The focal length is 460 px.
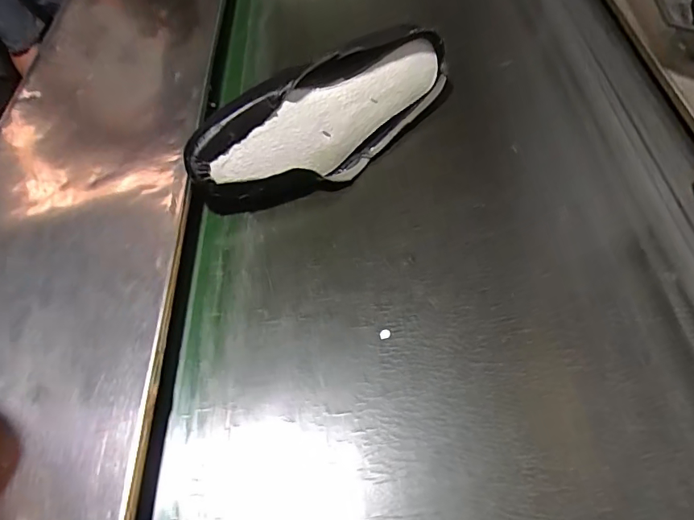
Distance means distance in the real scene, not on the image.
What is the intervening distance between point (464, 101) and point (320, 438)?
1.326 feet

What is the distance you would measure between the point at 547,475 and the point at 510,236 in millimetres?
196

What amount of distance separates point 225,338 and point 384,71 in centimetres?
30.5

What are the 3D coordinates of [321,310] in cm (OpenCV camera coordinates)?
(-2.1, 4.2, 38.1)

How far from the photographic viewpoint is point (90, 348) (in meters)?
0.333

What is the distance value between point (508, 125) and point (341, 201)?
188 mm

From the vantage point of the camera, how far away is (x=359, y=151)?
469 mm

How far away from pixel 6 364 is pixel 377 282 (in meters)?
0.288

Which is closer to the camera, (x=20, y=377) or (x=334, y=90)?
(x=20, y=377)

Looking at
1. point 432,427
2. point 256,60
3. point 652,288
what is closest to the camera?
point 432,427

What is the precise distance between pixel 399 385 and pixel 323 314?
0.086 metres

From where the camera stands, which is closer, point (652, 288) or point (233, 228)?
point (652, 288)

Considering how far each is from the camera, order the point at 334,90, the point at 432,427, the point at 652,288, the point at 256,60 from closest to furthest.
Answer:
the point at 432,427
the point at 652,288
the point at 334,90
the point at 256,60

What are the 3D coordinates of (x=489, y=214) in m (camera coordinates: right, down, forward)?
(0.134, -0.043, 0.426)

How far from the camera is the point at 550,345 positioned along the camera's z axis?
350 mm

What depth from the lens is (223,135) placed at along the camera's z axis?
1.281 ft

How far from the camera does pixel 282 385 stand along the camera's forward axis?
0.344m

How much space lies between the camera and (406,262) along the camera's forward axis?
0.403 metres

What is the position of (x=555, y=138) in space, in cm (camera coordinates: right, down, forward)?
(20.3, -11.8, 44.3)

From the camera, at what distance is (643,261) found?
0.381 metres

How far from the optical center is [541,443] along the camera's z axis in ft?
1.027

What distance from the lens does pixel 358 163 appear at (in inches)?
18.52

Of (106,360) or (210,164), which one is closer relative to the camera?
(106,360)
